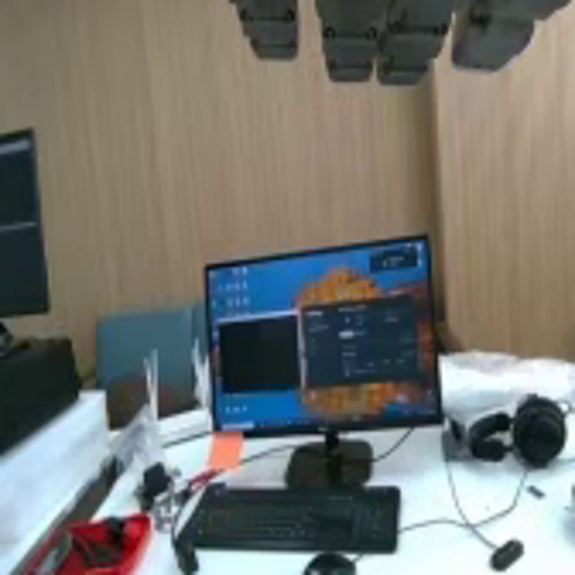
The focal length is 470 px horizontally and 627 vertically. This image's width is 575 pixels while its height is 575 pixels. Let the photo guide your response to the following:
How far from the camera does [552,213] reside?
7.943 ft

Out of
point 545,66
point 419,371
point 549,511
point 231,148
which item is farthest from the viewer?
point 231,148

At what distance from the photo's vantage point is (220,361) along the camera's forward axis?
3.812ft

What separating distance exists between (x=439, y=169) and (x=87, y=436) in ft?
6.346

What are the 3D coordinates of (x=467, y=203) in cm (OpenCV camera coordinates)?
(96.8, -34.1, 245.4)

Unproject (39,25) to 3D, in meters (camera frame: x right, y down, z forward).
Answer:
(-1.480, -1.182, 2.851)

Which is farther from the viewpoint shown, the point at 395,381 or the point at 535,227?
the point at 535,227

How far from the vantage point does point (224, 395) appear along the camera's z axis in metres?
1.159

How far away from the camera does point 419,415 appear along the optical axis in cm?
104.6

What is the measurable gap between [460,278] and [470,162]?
476 mm

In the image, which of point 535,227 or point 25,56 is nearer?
point 535,227

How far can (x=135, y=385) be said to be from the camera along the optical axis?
81.65 inches

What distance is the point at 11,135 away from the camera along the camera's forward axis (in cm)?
112.4

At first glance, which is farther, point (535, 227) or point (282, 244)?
point (282, 244)

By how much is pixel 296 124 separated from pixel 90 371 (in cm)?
173.0

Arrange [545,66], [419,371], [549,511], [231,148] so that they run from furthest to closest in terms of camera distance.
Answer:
[231,148] > [545,66] > [419,371] > [549,511]

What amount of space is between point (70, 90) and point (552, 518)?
9.766 feet

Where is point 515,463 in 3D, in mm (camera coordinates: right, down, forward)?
(505, 295, 1014)

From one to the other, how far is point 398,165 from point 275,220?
771 mm

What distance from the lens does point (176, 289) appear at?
9.649 ft

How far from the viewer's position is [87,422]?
134.9 cm

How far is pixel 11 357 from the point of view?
1.188 m

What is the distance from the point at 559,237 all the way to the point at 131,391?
2234 millimetres
